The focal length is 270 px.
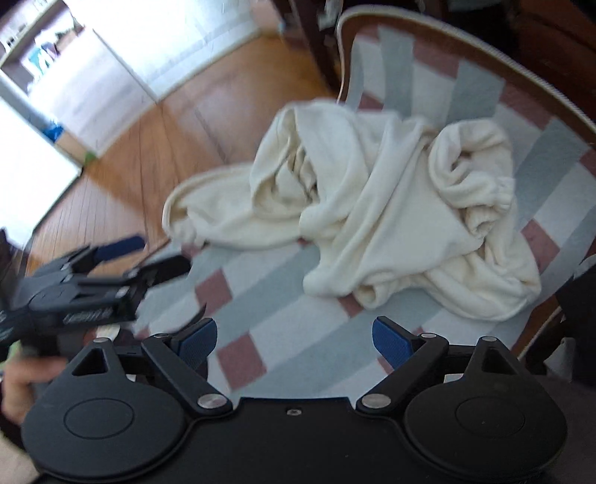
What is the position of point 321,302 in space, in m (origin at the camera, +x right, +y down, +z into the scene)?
(0.041, 0.057, 0.361)

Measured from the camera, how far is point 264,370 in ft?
1.163

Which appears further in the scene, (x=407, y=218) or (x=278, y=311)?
(x=278, y=311)

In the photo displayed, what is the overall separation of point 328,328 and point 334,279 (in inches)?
2.74

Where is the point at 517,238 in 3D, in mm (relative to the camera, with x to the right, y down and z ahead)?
(257, -23, 232)

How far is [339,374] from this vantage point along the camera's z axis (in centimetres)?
31.5

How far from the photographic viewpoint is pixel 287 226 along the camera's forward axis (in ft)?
1.387

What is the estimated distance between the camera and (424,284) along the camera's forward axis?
29.1 centimetres

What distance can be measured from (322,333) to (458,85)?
0.369 metres

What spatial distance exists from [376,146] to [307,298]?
8.50 inches

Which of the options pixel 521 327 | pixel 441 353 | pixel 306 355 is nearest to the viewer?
pixel 441 353

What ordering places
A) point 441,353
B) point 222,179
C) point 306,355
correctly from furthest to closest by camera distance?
1. point 222,179
2. point 306,355
3. point 441,353

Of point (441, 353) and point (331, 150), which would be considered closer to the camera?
point (441, 353)

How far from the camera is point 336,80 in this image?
0.556 metres

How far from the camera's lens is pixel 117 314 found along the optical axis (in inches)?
5.04

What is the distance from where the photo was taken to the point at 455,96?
261 mm

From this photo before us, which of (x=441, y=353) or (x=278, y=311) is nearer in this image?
(x=441, y=353)

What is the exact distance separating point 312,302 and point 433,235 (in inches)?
7.11

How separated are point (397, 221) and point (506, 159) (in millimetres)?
165

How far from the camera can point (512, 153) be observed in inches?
9.32

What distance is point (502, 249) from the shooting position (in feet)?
0.766

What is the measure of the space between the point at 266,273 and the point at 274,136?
0.226 metres

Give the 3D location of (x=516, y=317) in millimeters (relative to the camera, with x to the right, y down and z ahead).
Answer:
(264, 67, 235)
